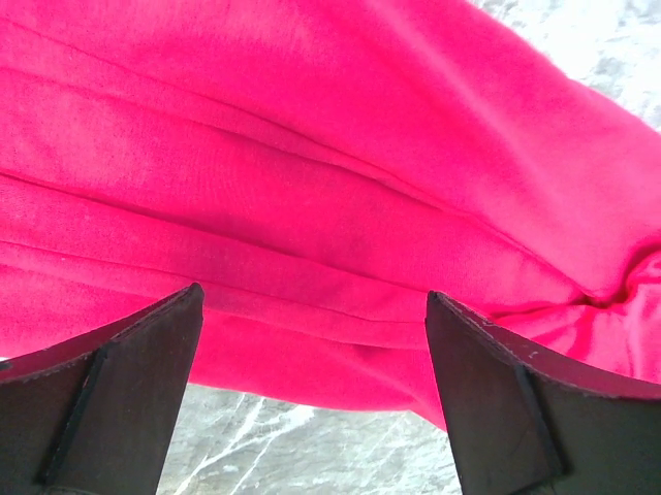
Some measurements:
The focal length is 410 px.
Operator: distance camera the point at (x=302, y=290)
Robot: roughly 0.202 m
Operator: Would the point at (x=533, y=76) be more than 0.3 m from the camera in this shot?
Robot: nope
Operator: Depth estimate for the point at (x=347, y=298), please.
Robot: roughly 0.210 m
